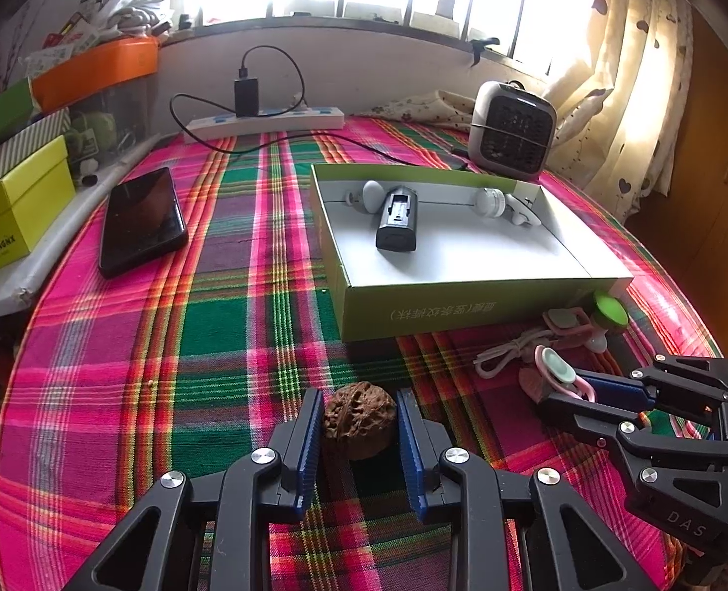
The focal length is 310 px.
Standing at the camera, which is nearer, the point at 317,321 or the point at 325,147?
the point at 317,321

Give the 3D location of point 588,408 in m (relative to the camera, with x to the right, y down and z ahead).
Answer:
(0.099, 0.047, 0.101)

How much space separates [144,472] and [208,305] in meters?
0.10

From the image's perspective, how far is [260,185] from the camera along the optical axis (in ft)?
0.86

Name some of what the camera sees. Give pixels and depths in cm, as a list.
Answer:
- brown walnut [360,420]: 9.9 cm
- phone [142,220]: 19.4 cm
- green box lid [458,310]: 14.6 cm

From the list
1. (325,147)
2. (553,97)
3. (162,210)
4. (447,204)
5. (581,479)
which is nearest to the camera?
(581,479)

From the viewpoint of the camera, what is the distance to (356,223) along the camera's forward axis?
22.3 cm

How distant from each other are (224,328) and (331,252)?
0.07m

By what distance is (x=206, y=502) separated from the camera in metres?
0.06

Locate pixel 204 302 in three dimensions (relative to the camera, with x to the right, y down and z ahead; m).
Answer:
(-0.090, 0.003, 0.157)

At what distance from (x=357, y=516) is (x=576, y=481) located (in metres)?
0.11

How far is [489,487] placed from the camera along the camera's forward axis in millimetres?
60

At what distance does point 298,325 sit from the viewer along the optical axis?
153 mm

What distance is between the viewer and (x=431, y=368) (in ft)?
0.47

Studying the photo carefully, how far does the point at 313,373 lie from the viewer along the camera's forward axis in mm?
135

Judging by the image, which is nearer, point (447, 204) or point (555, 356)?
point (555, 356)

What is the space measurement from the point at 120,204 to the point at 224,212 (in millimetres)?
115

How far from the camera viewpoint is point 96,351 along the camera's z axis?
0.398 ft
